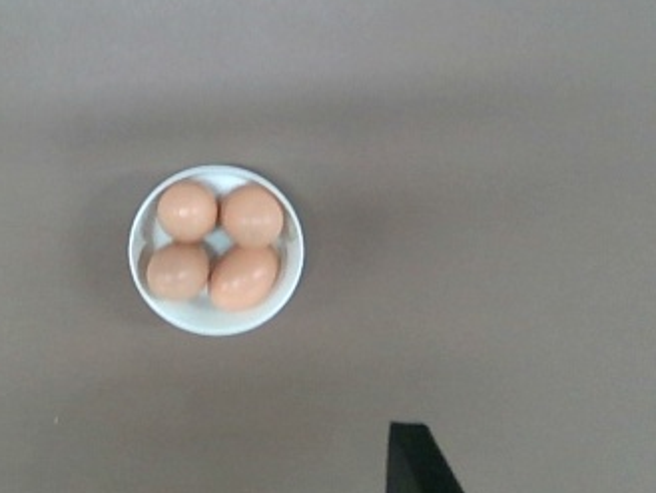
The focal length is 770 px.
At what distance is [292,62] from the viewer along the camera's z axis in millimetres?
535

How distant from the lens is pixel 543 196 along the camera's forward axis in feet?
1.935

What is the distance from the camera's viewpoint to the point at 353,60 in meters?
0.541

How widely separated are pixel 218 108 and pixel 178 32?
6.0 cm

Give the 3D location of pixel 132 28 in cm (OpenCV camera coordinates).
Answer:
(-13.5, -15.1, 51.3)

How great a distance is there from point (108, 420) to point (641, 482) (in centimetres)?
42.3

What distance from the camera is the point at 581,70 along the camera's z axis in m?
0.565

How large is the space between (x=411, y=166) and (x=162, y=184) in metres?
0.182

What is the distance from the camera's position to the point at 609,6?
55.4 cm

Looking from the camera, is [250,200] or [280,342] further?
[280,342]

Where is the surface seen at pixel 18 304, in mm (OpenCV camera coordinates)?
(-232, 44, 562)

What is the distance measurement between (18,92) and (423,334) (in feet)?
1.145

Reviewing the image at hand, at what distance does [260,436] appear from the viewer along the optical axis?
0.620m

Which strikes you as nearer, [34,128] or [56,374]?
[34,128]

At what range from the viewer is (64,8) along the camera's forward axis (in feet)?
1.649

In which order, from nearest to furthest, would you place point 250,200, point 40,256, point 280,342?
point 250,200, point 40,256, point 280,342

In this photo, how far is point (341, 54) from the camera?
1.767ft

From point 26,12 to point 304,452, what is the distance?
0.393 meters

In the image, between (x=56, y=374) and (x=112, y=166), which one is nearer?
(x=112, y=166)

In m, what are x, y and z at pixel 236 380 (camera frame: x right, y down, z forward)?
(-0.072, 0.101, 0.603)

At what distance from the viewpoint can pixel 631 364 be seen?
64.0cm

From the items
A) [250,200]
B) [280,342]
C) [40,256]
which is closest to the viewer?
[250,200]

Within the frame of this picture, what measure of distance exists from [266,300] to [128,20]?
0.713 feet
